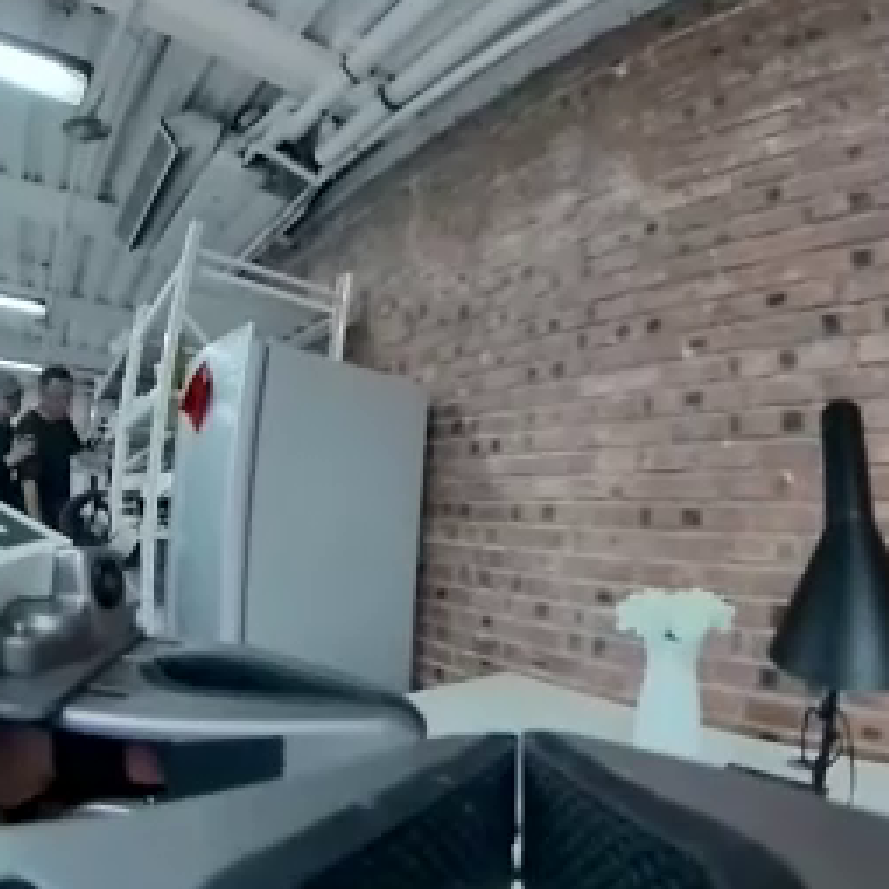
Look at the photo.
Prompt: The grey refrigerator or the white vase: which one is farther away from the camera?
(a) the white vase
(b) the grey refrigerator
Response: b

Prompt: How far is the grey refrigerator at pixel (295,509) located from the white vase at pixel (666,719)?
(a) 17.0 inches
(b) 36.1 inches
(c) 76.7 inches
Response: b

